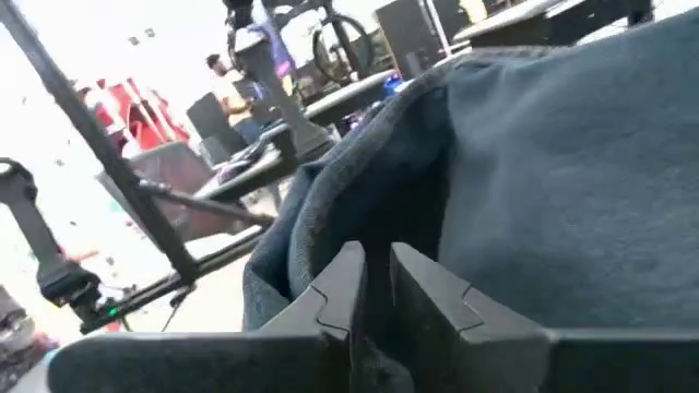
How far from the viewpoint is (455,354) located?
6.1cm

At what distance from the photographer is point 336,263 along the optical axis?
0.086 metres

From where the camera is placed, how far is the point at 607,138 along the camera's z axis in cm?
11.0

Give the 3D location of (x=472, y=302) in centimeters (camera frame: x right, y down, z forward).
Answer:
(2.4, 2.0, 6.7)

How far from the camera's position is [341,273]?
0.080 m

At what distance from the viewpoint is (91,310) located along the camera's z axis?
2.597 feet

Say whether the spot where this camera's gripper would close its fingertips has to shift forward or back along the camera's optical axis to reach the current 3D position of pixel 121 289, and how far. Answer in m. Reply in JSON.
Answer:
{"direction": "forward", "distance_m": 0.731}

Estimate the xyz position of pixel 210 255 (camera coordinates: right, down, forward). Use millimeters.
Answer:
(-313, 139, 813)

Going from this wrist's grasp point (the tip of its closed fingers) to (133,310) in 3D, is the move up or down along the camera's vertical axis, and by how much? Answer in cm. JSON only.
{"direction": "down", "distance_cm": 25.4}

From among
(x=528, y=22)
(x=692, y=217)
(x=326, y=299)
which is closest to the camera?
(x=326, y=299)

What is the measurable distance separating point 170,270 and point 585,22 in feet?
4.095

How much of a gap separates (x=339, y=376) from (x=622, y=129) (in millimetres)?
117

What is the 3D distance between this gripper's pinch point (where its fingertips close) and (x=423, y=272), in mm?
29

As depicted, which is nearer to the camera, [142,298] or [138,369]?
[138,369]

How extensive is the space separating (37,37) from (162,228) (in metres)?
0.402

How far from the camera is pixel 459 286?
7.4 centimetres

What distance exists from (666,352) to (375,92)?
1205 mm

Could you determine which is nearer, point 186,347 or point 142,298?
point 186,347

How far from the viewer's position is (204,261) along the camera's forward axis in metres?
0.814

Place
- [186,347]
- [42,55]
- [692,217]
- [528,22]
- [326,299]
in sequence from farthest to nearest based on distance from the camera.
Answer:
1. [528,22]
2. [42,55]
3. [692,217]
4. [326,299]
5. [186,347]

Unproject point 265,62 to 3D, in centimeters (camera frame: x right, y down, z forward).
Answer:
(-16.9, -28.1, 74.4)

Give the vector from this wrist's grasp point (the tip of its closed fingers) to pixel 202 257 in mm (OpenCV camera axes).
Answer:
(-341, 123, 702)

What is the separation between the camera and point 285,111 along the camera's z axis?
745 millimetres

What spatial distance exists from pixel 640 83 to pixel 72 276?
3.172 ft

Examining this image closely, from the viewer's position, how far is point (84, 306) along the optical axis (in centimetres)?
78.2

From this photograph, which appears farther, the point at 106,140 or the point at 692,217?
the point at 106,140

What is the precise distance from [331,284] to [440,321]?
2.3 centimetres
